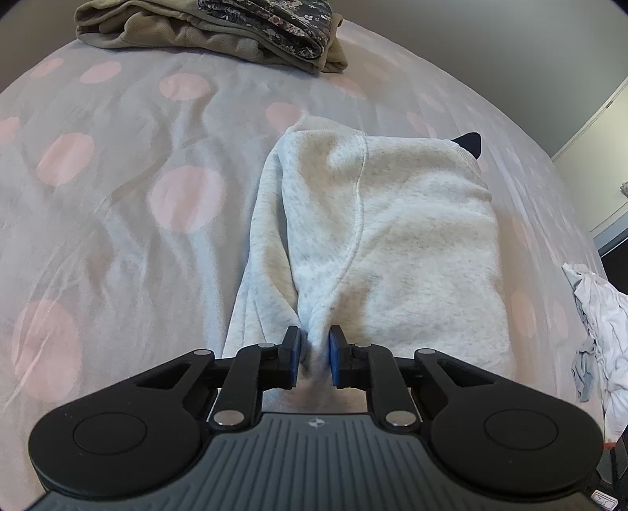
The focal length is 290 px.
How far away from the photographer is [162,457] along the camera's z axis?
1.65 inches

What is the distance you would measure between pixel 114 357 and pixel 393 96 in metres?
0.58

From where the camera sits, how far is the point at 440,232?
19.3 centimetres

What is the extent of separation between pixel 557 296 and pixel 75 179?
29.48 inches

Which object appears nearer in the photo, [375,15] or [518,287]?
[518,287]

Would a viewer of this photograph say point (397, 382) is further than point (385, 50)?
No

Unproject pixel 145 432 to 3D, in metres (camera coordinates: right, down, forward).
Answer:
(-0.038, 0.038, 0.047)

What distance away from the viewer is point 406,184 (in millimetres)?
222

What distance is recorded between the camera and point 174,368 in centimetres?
8.0

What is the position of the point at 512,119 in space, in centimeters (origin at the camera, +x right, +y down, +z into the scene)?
(142.8, -103.5, 161.7)

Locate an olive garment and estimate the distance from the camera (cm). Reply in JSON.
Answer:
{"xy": [176, 35], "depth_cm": 30.6}

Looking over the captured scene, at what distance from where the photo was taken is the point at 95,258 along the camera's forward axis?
17.2 cm

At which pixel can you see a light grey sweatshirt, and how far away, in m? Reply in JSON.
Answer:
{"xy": [392, 235], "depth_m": 0.181}

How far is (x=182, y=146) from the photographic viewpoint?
0.821 ft

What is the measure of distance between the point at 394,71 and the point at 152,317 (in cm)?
71.8

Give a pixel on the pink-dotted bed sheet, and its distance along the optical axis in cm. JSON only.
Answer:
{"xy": [117, 196], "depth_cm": 20.1}

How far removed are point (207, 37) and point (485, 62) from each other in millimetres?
1853

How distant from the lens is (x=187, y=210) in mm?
222

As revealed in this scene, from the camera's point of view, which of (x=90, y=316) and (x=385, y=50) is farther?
(x=385, y=50)

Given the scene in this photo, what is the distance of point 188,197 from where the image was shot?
0.23m
